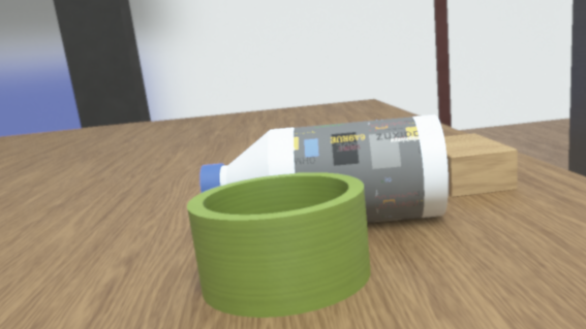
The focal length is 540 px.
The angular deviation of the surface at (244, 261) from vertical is 0 deg.
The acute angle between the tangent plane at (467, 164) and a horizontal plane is 90 deg.
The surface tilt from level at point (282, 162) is 59 deg.
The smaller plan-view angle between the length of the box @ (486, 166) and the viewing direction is 1 deg.
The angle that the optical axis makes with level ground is 11 deg.
